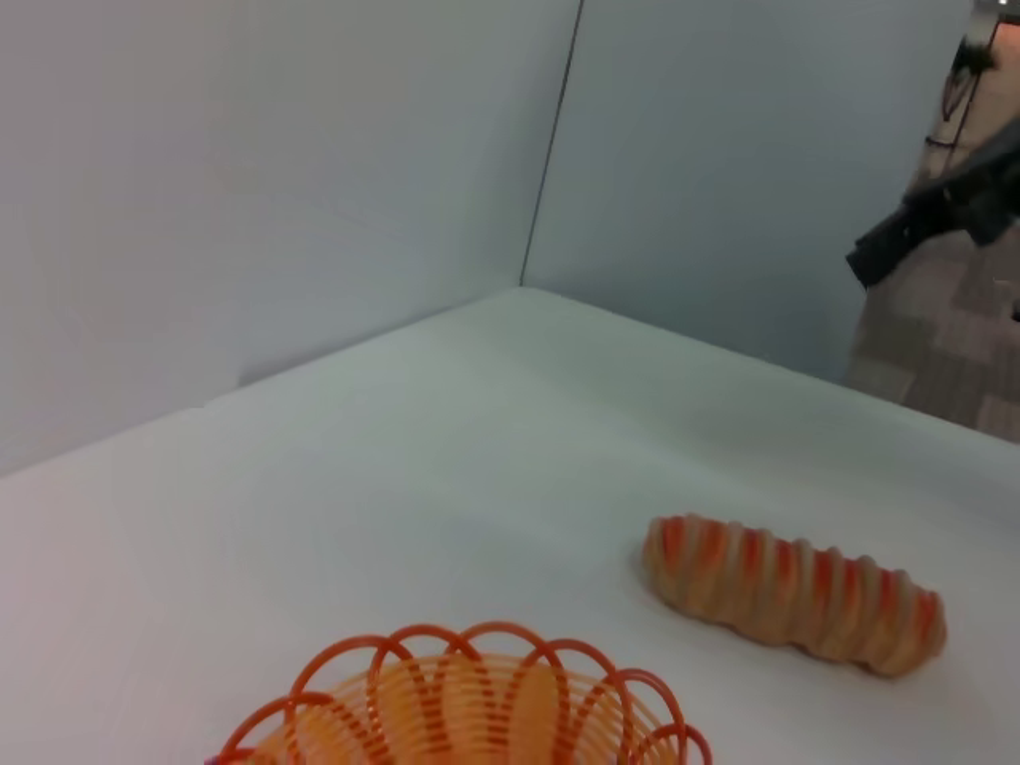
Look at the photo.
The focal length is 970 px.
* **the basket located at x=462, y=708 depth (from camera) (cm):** 32.6
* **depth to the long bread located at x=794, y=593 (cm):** 43.1
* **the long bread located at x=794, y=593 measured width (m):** 0.048
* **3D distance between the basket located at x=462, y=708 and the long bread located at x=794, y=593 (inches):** 7.0
